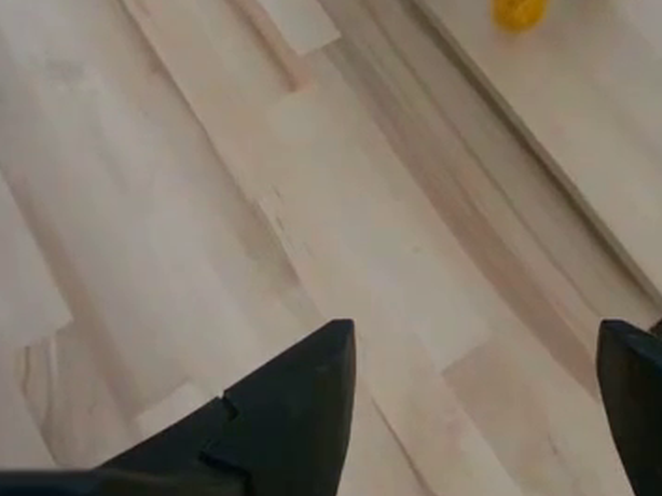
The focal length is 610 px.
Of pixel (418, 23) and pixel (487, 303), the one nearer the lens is pixel (487, 303).
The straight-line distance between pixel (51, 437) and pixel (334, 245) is 21.6cm.
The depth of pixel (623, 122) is 40.6cm.
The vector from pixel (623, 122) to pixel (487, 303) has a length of 16.3cm.
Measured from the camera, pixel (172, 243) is 44.9cm away.
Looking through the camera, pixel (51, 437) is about 41.0cm away.
